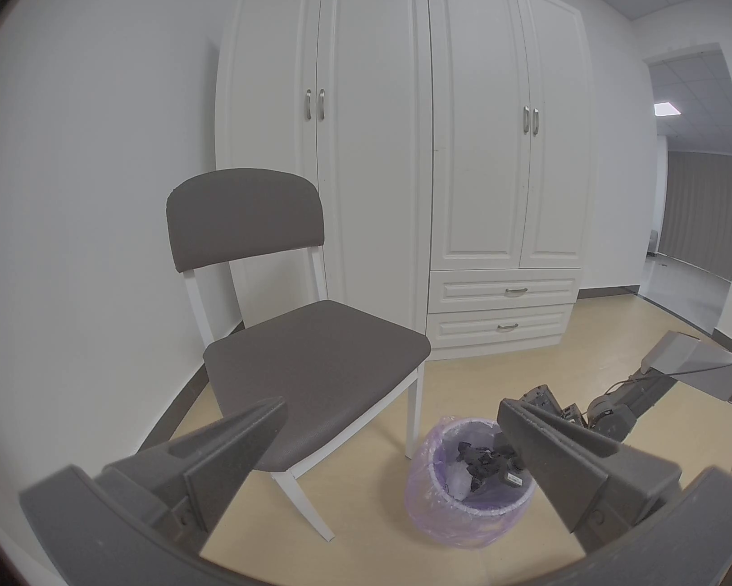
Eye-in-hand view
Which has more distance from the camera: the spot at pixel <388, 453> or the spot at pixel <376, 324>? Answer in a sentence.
My answer is the spot at pixel <388, 453>.
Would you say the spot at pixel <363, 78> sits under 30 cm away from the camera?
no
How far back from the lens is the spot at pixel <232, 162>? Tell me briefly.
Estimated at 72.9 cm.
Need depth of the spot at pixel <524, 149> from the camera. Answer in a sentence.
It's roughly 67.7 cm from the lens.
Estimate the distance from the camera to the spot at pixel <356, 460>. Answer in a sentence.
That's 62.5 cm.
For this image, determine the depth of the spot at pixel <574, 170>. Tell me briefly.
68.1 cm or so.
